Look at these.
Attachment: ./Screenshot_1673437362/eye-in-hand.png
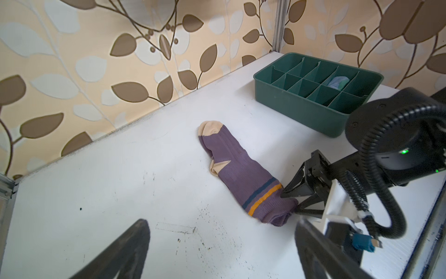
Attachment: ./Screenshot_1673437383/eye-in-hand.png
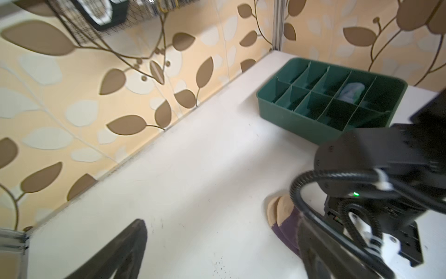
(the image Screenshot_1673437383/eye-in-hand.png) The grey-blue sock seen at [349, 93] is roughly 5 centimetres across.
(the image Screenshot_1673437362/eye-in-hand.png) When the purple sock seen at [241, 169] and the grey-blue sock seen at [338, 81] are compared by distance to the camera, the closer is the purple sock.
